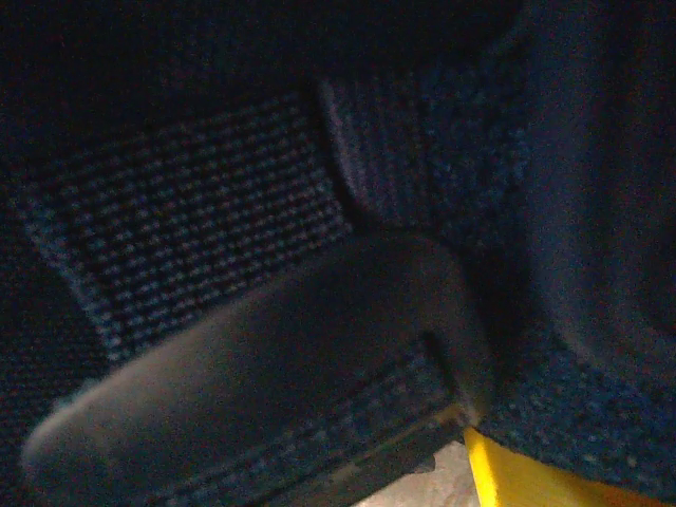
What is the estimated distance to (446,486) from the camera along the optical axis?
0.137 meters

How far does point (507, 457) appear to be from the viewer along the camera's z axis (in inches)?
2.88

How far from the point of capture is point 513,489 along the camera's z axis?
0.228 ft
